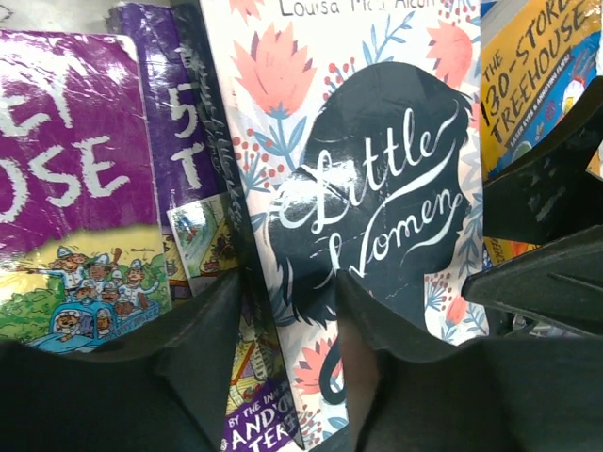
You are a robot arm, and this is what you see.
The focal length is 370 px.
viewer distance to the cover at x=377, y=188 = 15.7 cm.
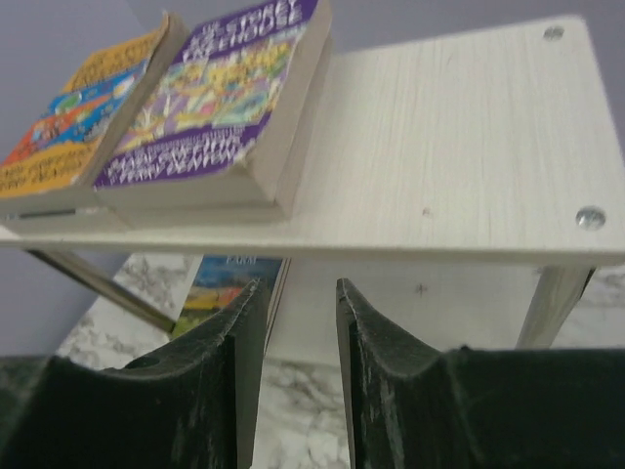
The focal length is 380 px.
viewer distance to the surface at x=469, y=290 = 47.3 cm.
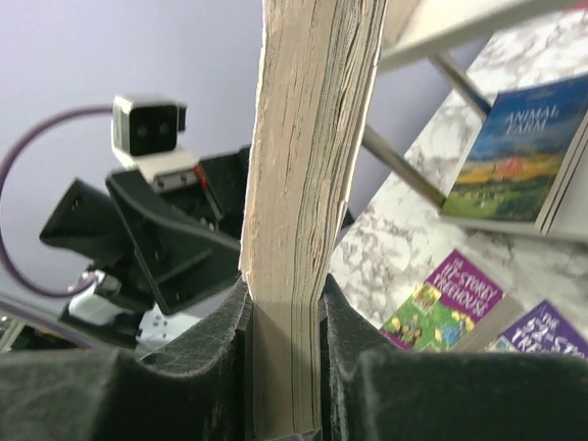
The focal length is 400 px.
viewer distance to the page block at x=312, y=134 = 10.6 cm.
